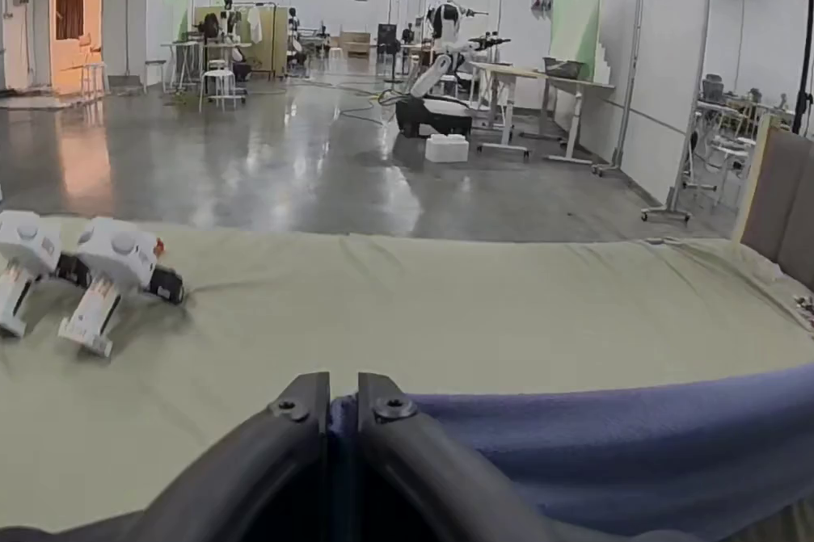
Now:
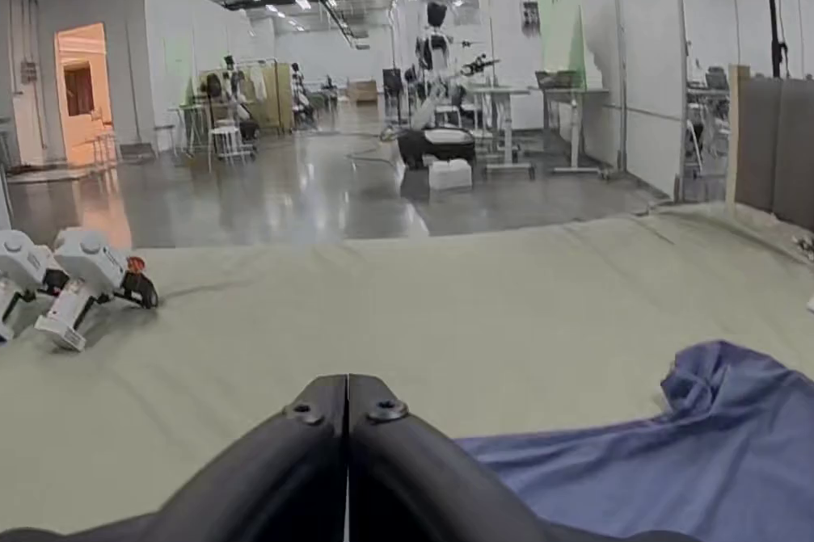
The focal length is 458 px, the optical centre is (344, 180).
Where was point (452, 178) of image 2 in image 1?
[449, 153]
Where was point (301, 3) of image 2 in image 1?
out of view
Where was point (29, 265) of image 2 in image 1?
[43, 252]
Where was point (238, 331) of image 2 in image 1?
[278, 343]
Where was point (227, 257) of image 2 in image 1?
[249, 243]
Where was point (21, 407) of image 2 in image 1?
[55, 432]
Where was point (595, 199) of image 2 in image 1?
[585, 193]
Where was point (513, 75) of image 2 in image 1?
[520, 56]
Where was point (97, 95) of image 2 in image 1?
[87, 21]
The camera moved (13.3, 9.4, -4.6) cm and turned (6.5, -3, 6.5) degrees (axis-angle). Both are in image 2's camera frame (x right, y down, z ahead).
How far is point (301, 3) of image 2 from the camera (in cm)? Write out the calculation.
Same point in image 1: out of view, so can't triangulate
Estimated depth ≈ 715.7 cm
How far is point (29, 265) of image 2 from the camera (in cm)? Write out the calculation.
Same point in image 1: (43, 252)
Lens distortion: too large to triangulate
Estimated depth ≈ 70.3 cm
